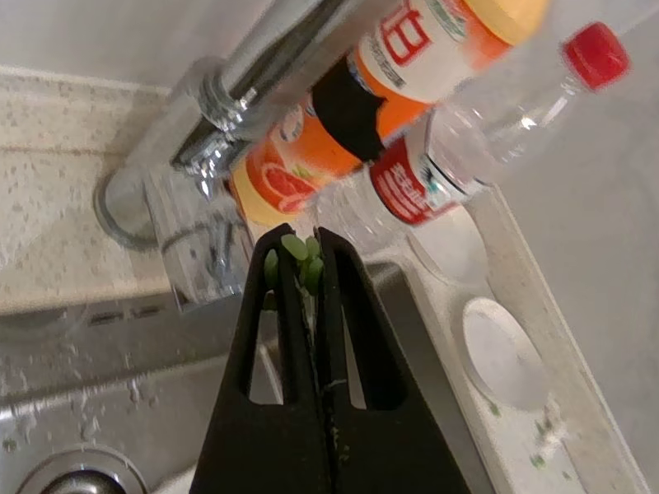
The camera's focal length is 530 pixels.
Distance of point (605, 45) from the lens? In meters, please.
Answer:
0.288
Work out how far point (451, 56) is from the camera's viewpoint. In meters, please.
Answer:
0.249
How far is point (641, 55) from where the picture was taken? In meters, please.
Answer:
0.455
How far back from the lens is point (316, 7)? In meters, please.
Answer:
0.197
